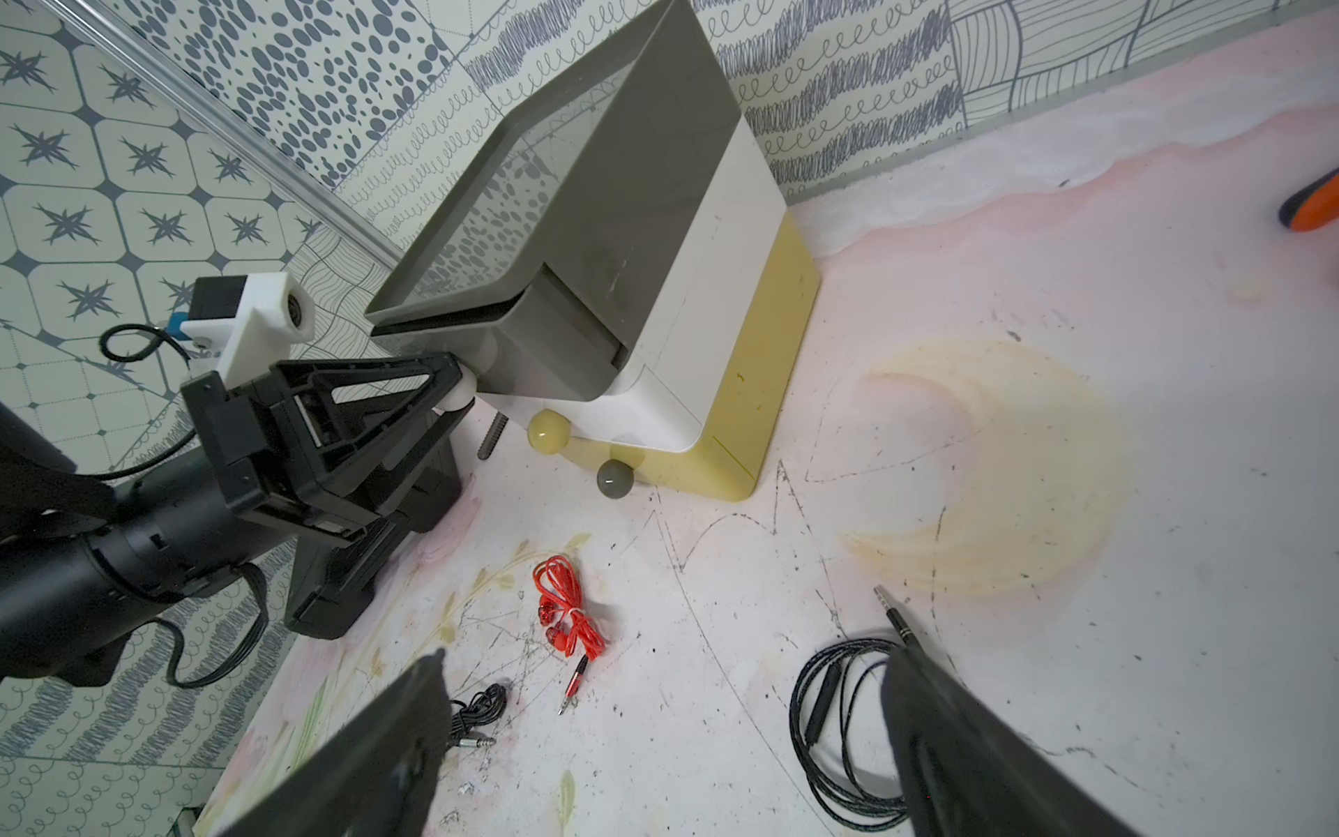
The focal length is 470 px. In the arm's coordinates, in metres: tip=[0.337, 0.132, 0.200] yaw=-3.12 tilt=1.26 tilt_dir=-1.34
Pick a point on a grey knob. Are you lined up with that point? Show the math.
Grey knob: at (614, 479)
Spot straight below the gripper: (892, 778)
Offset right in the picture ≈ -0.137 m
Offset up in the picture ≈ 0.173 m
Picture right, in the arm's axes = (cos(yaw), sin(yaw)) = (cos(-3.12), sin(-3.12)) = (-1.000, -0.022)
Picture up, in the arm's axes = (-sin(yaw), cos(yaw)) = (0.022, -1.000)
Move = offset right × picture right + offset up × picture up = -0.137 × (-1.000, -0.022) + 0.173 × (0.022, -1.000) = (0.141, -0.170) m
Goal = tip + move = (0.337, 0.132) + (0.141, -0.170) = (0.478, -0.038) m
Distance to move = √(0.141² + (-0.170)²) = 0.221 m
Lined up (within 0.02 m)? 0.221 ≥ 0.02, so no
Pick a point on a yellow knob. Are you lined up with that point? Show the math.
Yellow knob: at (549, 432)
Spot straight below the gripper: (892, 778)
Offset right in the picture ≈ -0.141 m
Offset up in the picture ≈ 0.172 m
Picture right, in the arm's axes = (cos(yaw), sin(yaw)) = (cos(-3.12), sin(-3.12)) = (-1.000, -0.022)
Picture up, in the arm's axes = (-sin(yaw), cos(yaw)) = (0.022, -1.000)
Move = offset right × picture right + offset up × picture up = -0.141 × (-1.000, -0.022) + 0.172 × (0.022, -1.000) = (0.145, -0.169) m
Goal = tip + move = (0.337, 0.132) + (0.145, -0.169) = (0.482, -0.037) m
Distance to move = √(0.145² + (-0.169)²) = 0.223 m
Lined up (within 0.02 m)? 0.223 ≥ 0.02, so no
